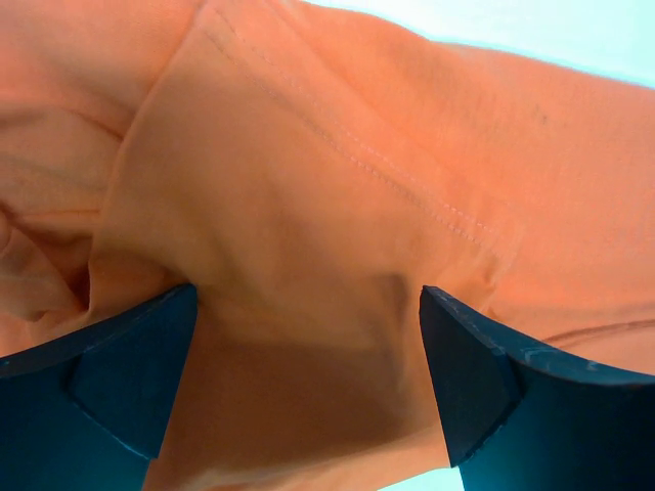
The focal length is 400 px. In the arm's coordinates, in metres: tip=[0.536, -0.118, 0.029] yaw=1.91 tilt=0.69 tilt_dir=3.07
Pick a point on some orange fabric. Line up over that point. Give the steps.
Orange fabric: pixel (307, 184)
Spot straight below the gripper: (303, 291)
Offset right in the picture ≈ 0.003 m
Offset up in the picture ≈ 0.040 m
Picture right, in the arm's axes = (cos(yaw), sin(yaw)) = (cos(1.91), sin(1.91)) = (-0.333, 0.943)
Picture up, in the arm's axes = (-sin(yaw), cos(yaw)) = (-0.943, -0.333)
Move = offset right × picture right + offset up × picture up = 0.003 × (-0.333, 0.943) + 0.040 × (-0.943, -0.333) = (-0.039, -0.010) m
Target = tip + move = (0.536, -0.118) + (-0.039, -0.010) = (0.497, -0.128) m
Length of the move = √((-0.039)² + (-0.010)²) = 0.040 m
Lined up already (within 0.02 m)? 0.040 ≥ 0.02, so no
